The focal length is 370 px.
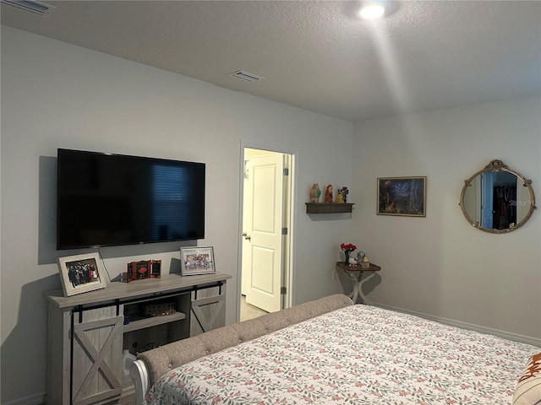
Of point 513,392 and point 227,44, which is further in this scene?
point 227,44

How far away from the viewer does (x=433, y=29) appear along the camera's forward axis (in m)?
2.35

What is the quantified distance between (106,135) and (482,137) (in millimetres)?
3852

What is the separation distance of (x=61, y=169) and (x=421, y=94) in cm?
336

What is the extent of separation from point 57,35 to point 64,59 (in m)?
0.18

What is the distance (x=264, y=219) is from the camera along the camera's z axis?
5.00 m

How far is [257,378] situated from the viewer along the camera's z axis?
5.48 ft

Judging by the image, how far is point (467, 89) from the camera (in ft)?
11.8

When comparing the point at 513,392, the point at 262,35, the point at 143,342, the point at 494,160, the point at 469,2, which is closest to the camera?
the point at 513,392

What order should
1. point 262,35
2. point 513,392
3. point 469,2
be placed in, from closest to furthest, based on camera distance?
1. point 513,392
2. point 469,2
3. point 262,35

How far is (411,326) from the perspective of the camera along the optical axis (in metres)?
2.42

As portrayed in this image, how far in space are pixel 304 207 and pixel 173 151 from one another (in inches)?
75.7

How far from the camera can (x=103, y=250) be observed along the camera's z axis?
289cm

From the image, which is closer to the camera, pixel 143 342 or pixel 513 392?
pixel 513 392

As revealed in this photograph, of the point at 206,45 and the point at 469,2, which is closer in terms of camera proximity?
the point at 469,2

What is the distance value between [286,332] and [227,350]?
0.43 metres

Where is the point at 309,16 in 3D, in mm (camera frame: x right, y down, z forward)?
(234, -1109, 2219)

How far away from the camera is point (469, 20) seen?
7.34 ft

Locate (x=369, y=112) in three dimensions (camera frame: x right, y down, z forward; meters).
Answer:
(1.26, -1.14, 4.71)

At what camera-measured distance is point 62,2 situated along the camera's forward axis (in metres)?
2.14

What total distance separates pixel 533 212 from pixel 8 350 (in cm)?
471

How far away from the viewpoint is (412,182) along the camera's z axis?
471 cm

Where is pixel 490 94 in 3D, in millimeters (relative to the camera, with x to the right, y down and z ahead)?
(2227, -1099, 3771)
